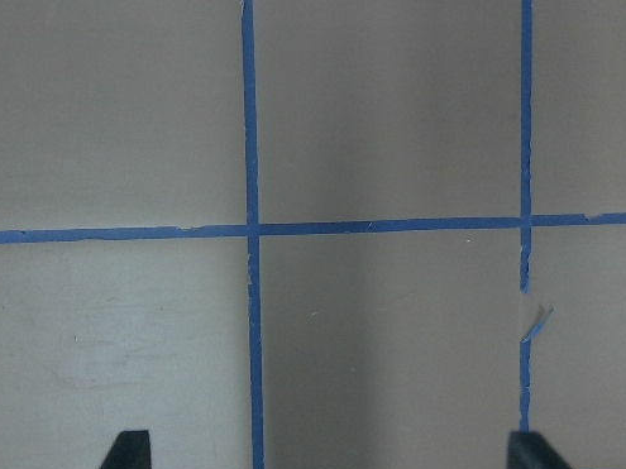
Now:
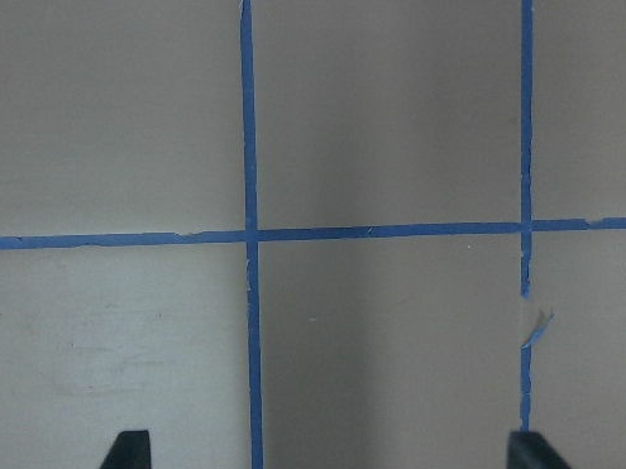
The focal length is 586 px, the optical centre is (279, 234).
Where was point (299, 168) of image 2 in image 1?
[300, 163]
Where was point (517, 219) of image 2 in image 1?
[517, 214]
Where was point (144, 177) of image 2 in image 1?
[146, 172]
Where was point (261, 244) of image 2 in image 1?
[262, 238]
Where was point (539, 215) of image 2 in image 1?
[538, 210]
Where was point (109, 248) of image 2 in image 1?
[111, 242]
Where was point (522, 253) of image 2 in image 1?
[522, 248]
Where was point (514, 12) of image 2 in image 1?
[513, 8]
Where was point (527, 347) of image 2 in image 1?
[527, 341]
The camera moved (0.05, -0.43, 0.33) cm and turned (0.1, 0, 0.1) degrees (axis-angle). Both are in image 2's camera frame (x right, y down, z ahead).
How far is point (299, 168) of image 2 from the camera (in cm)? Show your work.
In image 1: (300, 163)
Lens distortion: small
With the camera's turn undone = (300, 163) rotated by (-0.1, 0, -0.1) degrees = (300, 164)
Parallax in y = 164 - 168 = -4 px, too small to triangulate
Estimated depth ≈ 49.5 cm
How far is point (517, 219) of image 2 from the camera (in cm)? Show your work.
In image 1: (517, 214)
Lens distortion: small
With the camera's turn undone = (517, 214) rotated by (-0.1, 0, -0.1) degrees = (517, 215)
Parallax in y = 215 - 219 = -4 px, too small to triangulate
Estimated depth ≈ 51.2 cm
